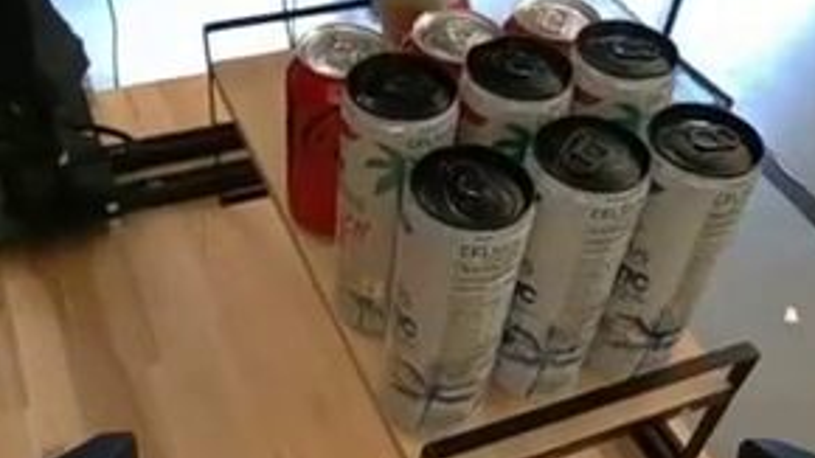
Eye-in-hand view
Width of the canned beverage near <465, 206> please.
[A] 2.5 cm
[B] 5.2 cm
[B] 5.2 cm

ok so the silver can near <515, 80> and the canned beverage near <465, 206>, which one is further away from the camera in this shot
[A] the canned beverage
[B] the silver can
[B] the silver can

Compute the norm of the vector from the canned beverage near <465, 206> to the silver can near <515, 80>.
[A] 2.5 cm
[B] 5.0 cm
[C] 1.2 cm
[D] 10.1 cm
[D] 10.1 cm

